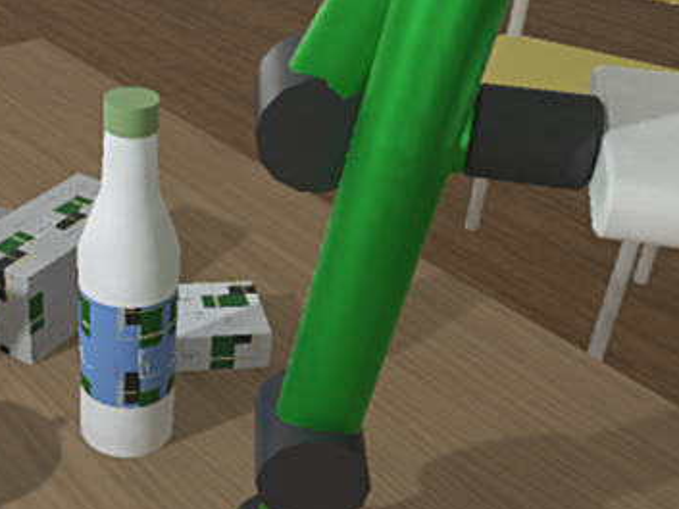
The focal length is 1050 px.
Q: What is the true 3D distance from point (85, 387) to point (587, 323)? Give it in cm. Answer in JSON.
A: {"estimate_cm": 172.7}
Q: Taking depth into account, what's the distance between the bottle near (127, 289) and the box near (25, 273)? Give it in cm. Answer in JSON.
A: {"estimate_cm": 13.2}
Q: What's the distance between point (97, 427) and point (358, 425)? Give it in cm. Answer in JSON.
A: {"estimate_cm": 20.3}
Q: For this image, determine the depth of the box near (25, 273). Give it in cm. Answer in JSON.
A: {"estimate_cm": 67.7}
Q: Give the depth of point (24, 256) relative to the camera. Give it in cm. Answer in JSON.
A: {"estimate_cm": 69.5}
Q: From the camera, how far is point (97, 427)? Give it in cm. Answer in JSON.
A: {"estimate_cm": 63.8}
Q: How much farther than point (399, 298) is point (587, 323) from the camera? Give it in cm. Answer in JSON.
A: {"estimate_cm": 175.6}
